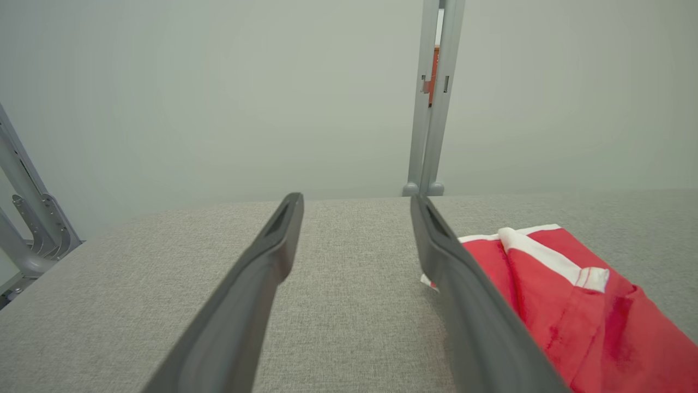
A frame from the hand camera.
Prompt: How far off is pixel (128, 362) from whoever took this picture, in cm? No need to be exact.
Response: 18cm.

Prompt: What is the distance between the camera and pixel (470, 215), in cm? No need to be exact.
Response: 34cm.

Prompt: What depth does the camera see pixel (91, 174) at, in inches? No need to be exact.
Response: 26in.

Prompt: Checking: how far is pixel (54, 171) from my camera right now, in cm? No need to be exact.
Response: 65cm.

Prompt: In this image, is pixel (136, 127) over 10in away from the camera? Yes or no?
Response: Yes.

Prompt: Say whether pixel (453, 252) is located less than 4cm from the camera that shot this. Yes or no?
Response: No.

